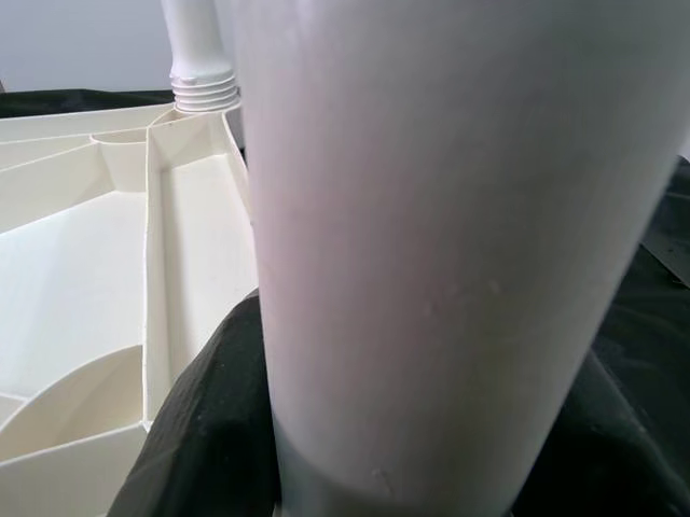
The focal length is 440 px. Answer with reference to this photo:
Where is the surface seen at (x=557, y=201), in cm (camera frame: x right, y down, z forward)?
(2.2, -0.5, 4.4)

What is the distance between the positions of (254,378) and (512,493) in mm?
38

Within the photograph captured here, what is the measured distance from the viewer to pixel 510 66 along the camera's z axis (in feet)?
0.126

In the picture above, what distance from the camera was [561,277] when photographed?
5.0 centimetres

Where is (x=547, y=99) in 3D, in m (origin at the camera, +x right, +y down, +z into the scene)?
(0.018, -0.013, 0.040)

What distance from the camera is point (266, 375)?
0.061 metres

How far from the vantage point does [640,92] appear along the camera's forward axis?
0.135ft

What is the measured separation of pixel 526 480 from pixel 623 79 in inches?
1.97

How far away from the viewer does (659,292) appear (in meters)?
0.226

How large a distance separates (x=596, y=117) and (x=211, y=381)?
0.055m

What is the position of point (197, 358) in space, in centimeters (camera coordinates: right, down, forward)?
(-2.2, 1.7, 6.6)

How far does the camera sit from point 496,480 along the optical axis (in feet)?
0.182

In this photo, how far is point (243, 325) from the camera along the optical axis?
2.67 inches

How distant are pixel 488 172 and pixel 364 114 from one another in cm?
1.3

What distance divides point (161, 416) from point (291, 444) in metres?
0.019

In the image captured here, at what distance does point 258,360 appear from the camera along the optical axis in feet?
0.207

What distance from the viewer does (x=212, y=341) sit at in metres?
0.067
